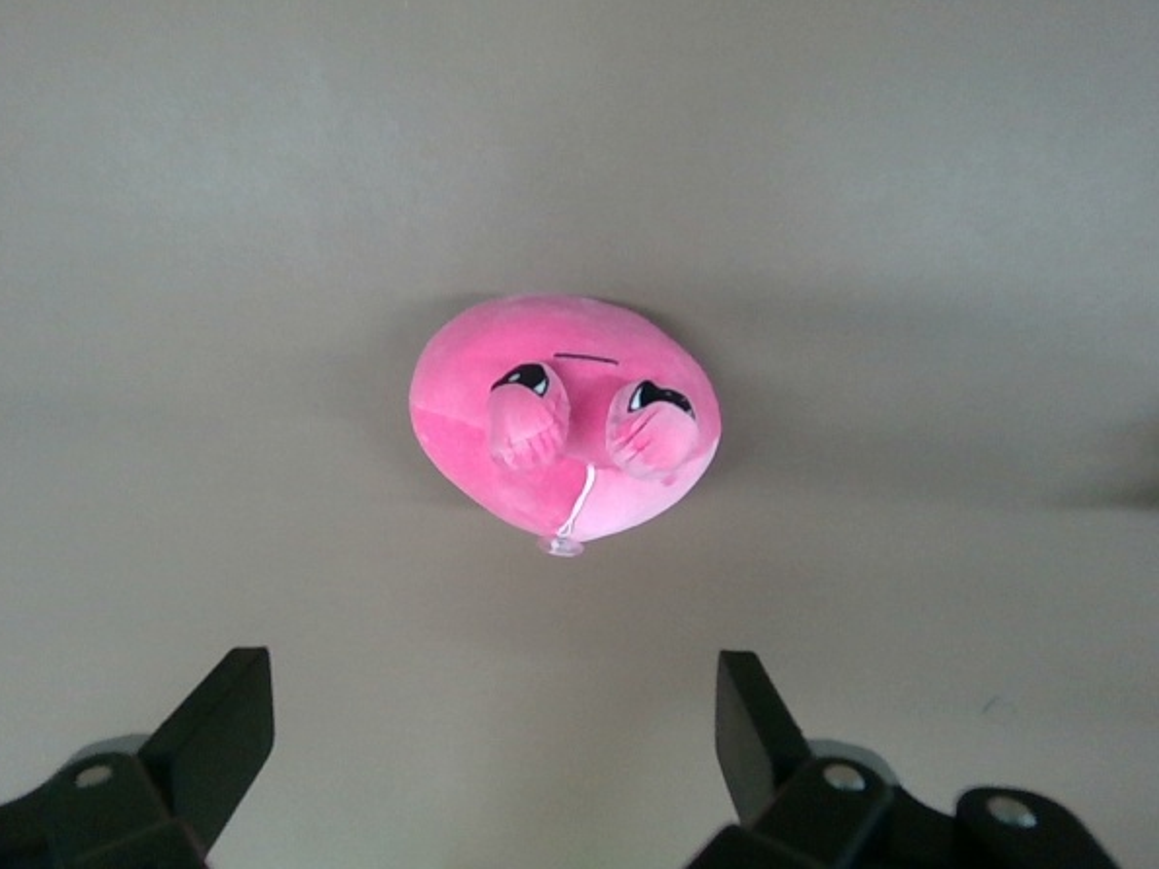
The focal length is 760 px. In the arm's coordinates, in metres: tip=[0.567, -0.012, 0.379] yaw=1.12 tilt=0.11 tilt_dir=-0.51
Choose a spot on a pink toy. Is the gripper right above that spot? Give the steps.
Pink toy: pixel (560, 410)
Going straight down, the gripper lands at: (522, 460)
Offset right in the picture: about 0.018 m
Offset up in the picture: about 0.020 m
Picture right, in the arm's axes = (cos(yaw), sin(yaw)) = (cos(1.12), sin(1.12)) = (0.436, 0.900)
Picture up, in the arm's axes = (-sin(yaw), cos(yaw)) = (-0.900, 0.436)
Move = offset right * picture right + offset up * picture up = 0.018 * (0.436, 0.900) + 0.020 * (-0.900, 0.436) = (-0.010, 0.025) m
Goal = tip + move = (0.567, -0.012) + (-0.010, 0.025) = (0.557, 0.013) m
Length of the move = sqrt((-0.010)^2 + 0.025^2) = 0.027 m
Lined up (within 0.02 m)? 0.027 >= 0.02, so no
